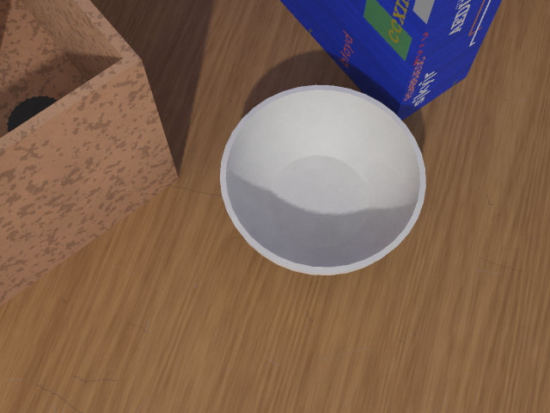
[INFO] line length the bowl at (322, 179) to pixel (45, 8): 177 mm.
[INFO] depth order pixel (427, 206) vs pixel (110, 108) - farther: Pixel (427, 206).
[INFO] closest to lens, the bowl at (322, 179) or pixel (117, 118): Pixel (117, 118).
[INFO] sensor-to-pixel (223, 221) distance: 390 mm.
[INFO] camera depth of pixel (82, 78): 420 mm.
[INFO] pixel (155, 87) range from camera: 422 mm.
[INFO] pixel (45, 8) z distance from camera: 378 mm.
